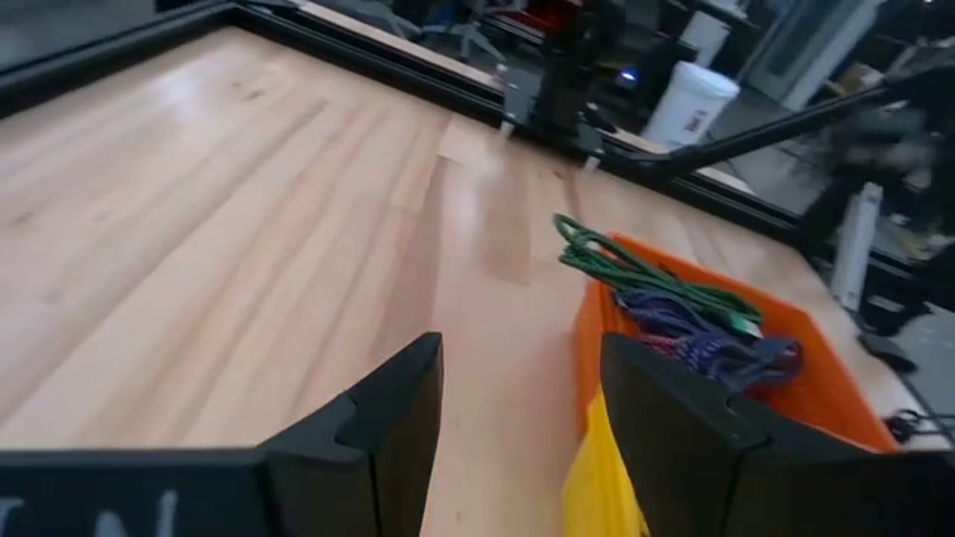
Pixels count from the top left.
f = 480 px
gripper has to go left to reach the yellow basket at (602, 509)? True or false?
false

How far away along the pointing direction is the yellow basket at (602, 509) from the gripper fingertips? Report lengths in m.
approximately 0.038 meters

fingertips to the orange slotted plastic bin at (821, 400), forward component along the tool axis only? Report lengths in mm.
approximately 138 millimeters

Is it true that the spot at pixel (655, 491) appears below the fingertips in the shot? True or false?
true

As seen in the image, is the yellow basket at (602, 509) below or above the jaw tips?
below

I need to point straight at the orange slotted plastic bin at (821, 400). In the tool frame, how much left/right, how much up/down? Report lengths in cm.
18.5 centimeters right, then 10.8 centimeters down

